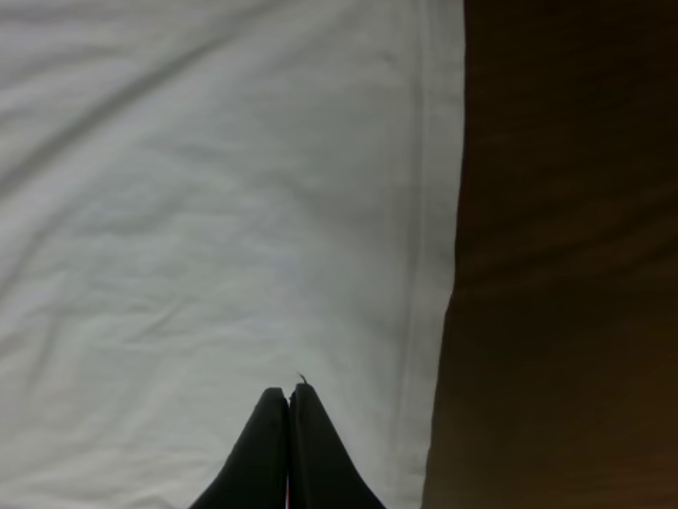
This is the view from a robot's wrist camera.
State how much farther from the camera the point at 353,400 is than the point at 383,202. 4.3 cm
